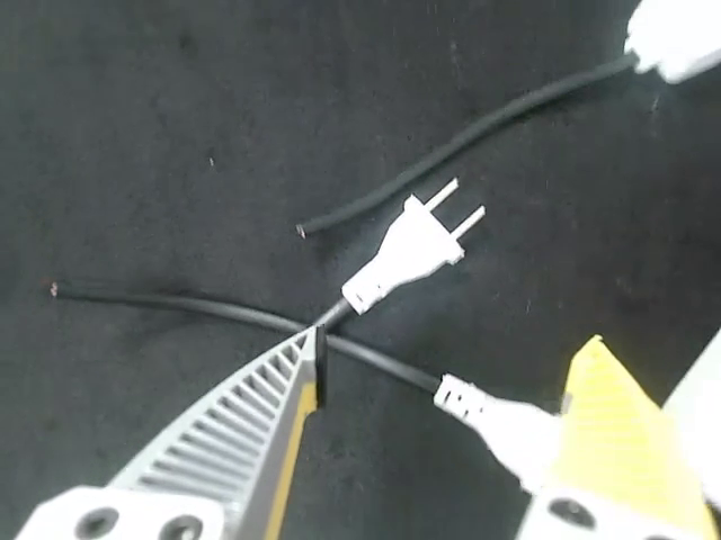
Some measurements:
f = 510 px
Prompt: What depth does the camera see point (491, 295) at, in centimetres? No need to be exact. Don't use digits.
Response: Seventeen centimetres

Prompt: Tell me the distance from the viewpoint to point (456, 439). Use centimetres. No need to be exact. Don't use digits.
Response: Sixteen centimetres

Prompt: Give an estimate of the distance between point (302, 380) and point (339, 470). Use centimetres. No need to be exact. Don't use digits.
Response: Six centimetres

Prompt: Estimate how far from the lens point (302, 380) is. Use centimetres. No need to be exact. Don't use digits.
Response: Eleven centimetres

